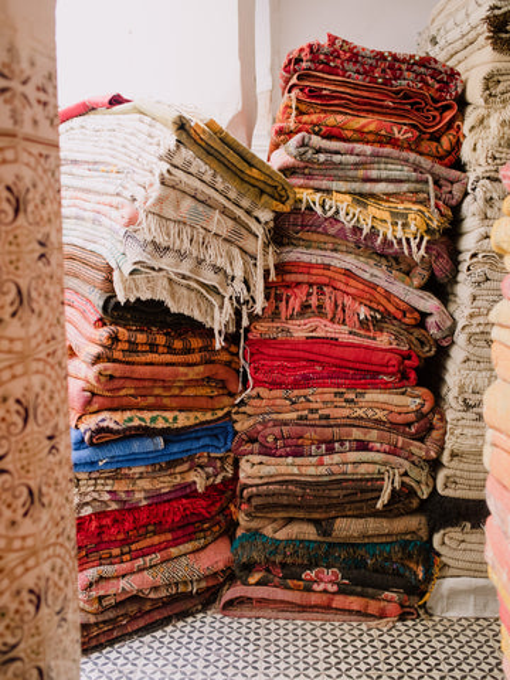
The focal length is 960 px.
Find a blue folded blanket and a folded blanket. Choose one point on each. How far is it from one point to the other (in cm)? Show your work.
Blue folded blanket: pixel (149, 448), depth ≈ 285.4 cm
Folded blanket: pixel (340, 434), depth ≈ 298.5 cm
Gap across the image ≈ 57.9 cm
Depth gap = 298.5 - 285.4 = 13.1 cm
Distance = √(gap across the image² + depth gap²) = √(57.9² + 13.1²) = 59.4 cm
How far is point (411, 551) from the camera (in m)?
2.981
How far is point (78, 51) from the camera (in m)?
3.516
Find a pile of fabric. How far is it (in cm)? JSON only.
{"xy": [349, 342], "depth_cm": 302.1}
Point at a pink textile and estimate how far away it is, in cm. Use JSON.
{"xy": [91, 105], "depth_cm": 298.6}
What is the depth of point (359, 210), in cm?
294.5
